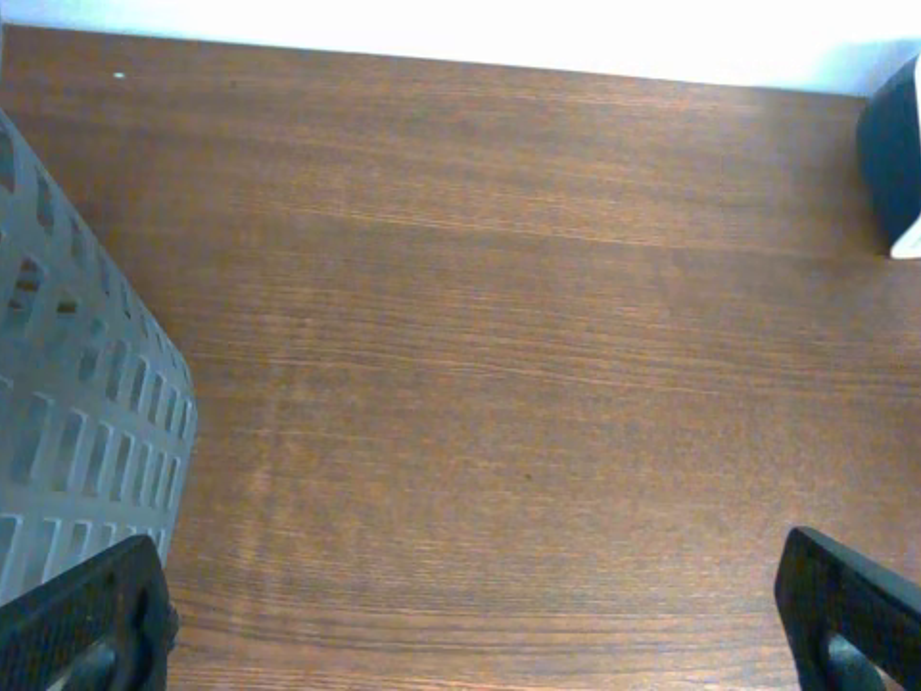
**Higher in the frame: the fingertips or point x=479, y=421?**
Point x=479, y=421

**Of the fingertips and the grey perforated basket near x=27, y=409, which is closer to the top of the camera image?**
The grey perforated basket near x=27, y=409

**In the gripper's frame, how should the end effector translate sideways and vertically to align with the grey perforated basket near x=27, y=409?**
Left: 141 mm / down: 31 mm

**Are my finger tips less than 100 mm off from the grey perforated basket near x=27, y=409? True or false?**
False

